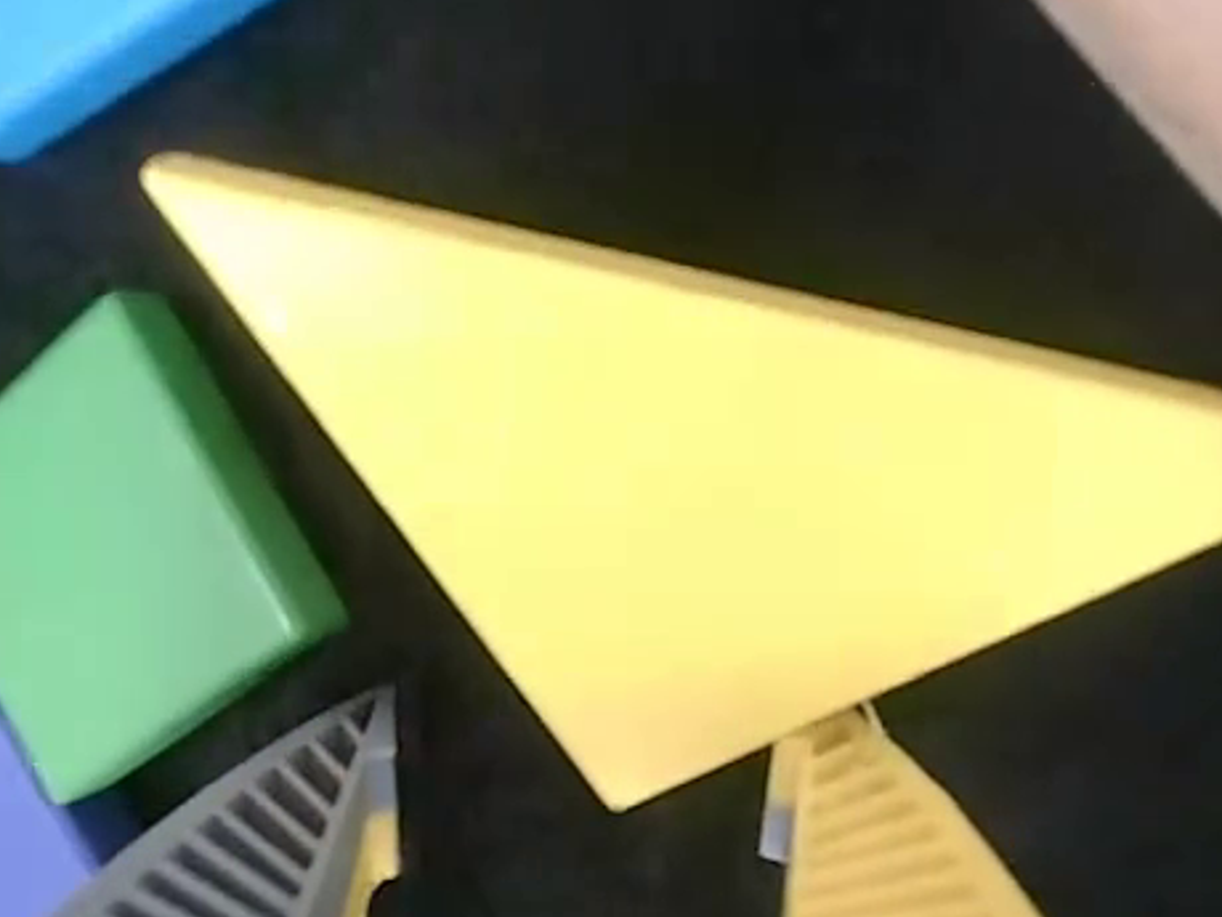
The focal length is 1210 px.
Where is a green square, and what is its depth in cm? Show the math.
Pixel: (123, 570)
Opposite edges: (13, 380), (206, 717)
Size in pixels = sqrt((206 - 13)**2 + (717 - 380)**2) = 388 px
Physical size ~ 3.7 cm
Depth = focal length * physical size / size in pixels = 1210 * 3.7 / 388 = 11.5 cm
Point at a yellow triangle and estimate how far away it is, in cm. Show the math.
Pixel: (721, 509)
Opposite edges: (638, 801), (755, 285)
Size in pixels = sqrt((755 - 638)**2 + (801 - 285)**2) = 529 px
Physical size ~ 4.9 cm
Depth = focal length * physical size / size in pixels = 1210 * 4.9 / 529 = 11.2 cm
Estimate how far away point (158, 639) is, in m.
0.117
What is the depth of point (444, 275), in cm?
9.9
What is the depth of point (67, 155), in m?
0.111
